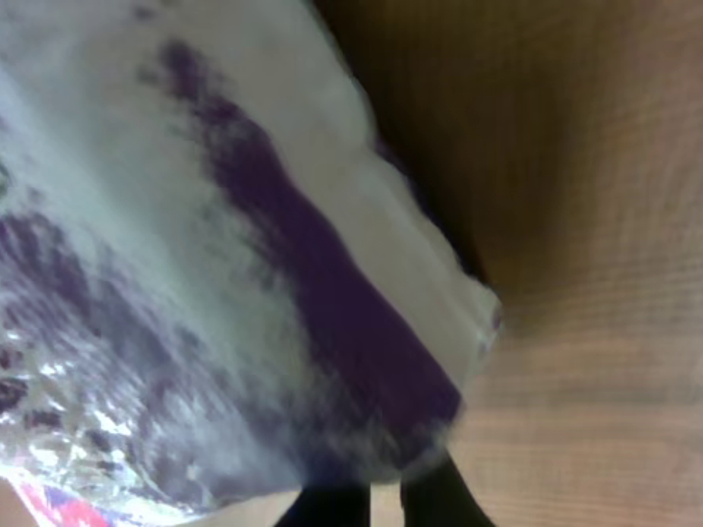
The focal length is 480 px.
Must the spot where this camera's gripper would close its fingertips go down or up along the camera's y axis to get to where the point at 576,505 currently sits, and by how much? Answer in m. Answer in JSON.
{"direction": "down", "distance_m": 0.022}

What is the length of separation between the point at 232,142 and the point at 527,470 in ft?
0.322

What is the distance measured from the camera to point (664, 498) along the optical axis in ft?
0.314

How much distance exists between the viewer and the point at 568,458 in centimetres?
10.3

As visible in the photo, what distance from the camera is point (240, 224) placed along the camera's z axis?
71 millimetres

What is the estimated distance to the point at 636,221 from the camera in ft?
0.255

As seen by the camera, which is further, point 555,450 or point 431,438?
point 555,450

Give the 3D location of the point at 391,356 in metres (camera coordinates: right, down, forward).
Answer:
(0.006, 0.014, 0.071)

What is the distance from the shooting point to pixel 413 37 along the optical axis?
84mm

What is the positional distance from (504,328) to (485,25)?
5.8cm

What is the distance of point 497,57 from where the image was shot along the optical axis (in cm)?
7.8

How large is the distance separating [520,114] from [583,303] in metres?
0.037

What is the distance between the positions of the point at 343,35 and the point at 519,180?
0.043m

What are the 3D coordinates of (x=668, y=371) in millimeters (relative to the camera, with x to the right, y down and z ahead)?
(59, 20, 85)

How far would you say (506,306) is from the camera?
0.315ft

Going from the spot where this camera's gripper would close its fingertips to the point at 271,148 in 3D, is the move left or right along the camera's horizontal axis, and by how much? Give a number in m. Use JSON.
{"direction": "left", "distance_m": 0.017}

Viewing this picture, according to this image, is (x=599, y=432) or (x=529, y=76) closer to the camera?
(x=529, y=76)

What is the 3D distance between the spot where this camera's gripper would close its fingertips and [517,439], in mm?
37

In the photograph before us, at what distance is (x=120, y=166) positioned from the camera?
71mm

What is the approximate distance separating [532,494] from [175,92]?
115mm

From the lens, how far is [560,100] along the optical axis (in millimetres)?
76

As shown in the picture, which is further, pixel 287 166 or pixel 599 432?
pixel 599 432

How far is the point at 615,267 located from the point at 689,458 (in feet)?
0.142

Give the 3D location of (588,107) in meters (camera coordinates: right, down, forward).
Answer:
(0.038, -0.025, 0.074)

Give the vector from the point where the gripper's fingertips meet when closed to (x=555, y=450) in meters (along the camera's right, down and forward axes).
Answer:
(0.041, 0.008, 0.009)
